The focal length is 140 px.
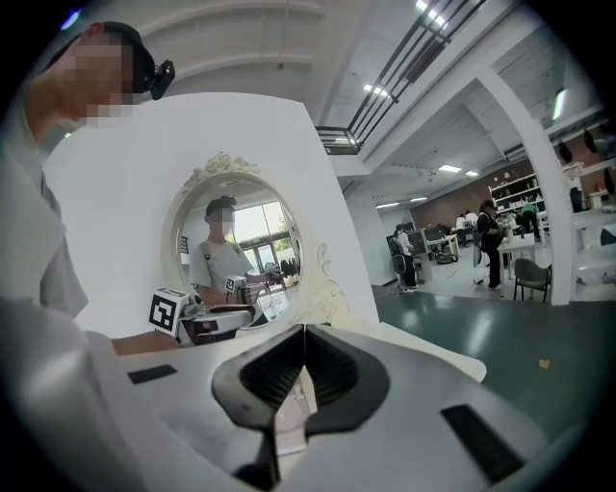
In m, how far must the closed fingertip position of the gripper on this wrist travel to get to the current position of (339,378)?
0.051

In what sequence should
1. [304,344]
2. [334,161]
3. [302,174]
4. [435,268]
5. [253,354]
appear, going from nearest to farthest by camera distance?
1. [253,354]
2. [304,344]
3. [302,174]
4. [334,161]
5. [435,268]

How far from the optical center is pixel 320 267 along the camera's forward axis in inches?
19.70

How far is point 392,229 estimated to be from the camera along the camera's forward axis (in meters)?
4.338

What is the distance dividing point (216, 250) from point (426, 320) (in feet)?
7.231

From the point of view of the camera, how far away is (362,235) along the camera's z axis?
12.228 ft

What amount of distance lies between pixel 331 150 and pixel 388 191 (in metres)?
2.490

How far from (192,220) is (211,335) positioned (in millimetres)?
438

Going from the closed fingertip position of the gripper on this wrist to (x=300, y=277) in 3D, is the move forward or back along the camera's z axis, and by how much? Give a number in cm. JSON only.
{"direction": "forward", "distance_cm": 39.0}

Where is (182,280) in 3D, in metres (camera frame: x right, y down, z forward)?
(-0.434, 0.105, 0.401)

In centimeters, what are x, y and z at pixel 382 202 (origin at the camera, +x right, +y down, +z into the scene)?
(234.4, -150.6, 421.1)

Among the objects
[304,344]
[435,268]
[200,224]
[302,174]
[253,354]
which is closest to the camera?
[253,354]

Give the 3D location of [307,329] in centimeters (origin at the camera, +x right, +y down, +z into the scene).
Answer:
(-0.1, 5.9, 10.0)

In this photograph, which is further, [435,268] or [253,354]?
[435,268]

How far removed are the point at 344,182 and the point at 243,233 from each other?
102.81 inches

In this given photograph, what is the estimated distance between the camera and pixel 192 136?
1.450 ft

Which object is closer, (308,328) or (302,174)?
(308,328)

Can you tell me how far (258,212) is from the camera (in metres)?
0.512

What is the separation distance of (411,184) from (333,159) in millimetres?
3040

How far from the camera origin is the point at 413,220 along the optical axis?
14.837 ft

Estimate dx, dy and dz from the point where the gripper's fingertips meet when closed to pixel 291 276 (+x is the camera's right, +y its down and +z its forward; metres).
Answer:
(-0.056, 0.043, 0.402)

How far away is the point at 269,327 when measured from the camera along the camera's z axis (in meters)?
0.452

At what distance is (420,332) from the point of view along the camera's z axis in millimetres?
1230

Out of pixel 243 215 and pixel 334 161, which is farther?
pixel 334 161

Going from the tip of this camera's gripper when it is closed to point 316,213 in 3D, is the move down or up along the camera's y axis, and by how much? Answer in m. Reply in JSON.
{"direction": "up", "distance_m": 0.188}

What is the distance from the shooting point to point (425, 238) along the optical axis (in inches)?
114.03

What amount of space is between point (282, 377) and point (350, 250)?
1.759 ft
